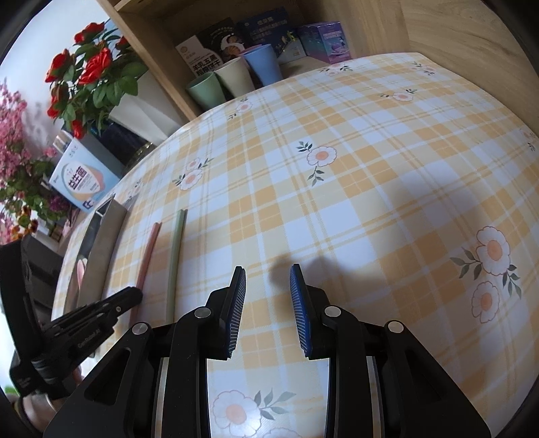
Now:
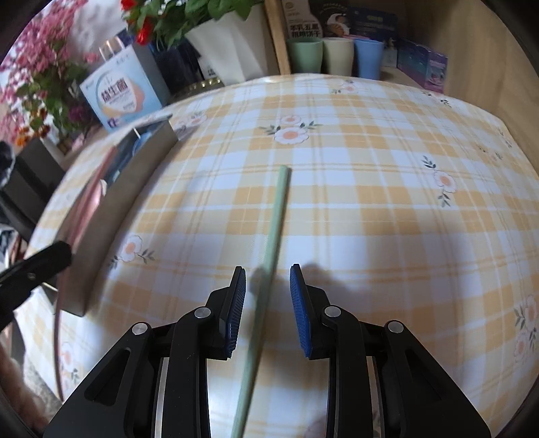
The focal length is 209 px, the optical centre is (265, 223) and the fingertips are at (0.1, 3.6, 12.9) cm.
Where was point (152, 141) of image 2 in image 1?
[106, 219]
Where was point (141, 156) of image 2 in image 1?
[103, 233]
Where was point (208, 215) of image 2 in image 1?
[143, 264]
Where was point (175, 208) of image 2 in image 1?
[128, 265]
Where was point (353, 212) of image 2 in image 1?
[223, 228]
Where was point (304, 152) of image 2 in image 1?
[196, 191]
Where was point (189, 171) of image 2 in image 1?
[133, 235]
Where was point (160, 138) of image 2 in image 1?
[112, 214]
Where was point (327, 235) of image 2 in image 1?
[205, 254]
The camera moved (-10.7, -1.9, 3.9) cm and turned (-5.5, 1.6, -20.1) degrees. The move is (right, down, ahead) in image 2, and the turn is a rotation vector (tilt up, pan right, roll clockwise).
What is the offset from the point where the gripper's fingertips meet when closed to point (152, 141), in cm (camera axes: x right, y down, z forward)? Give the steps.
In image 1: (106, 219)
Lens distortion: too large to triangulate
Depth by eye ≈ 21.9 cm
Right of the camera ≈ -14.3 cm
Down from the camera ≈ -10.4 cm
Offset = (right, down, depth) − fingertips = (-14.3, -10.4, 21.9) − (0.1, 3.6, 12.9) = (-14.4, -14.0, 9.0) cm
Would the fingertips close on that exact spot? no
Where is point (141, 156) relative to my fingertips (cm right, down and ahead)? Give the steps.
In image 1: (103, 233)
Lens distortion: too large to triangulate
Depth by eye ≈ 20.9 cm
Right of the camera ≈ -14.8 cm
Down from the camera ≈ -8.0 cm
Offset = (right, down, depth) − fingertips = (-14.8, -8.0, 20.9) − (0.1, 3.6, 12.9) = (-14.9, -11.6, 8.0) cm
Would the fingertips close on that exact spot? no
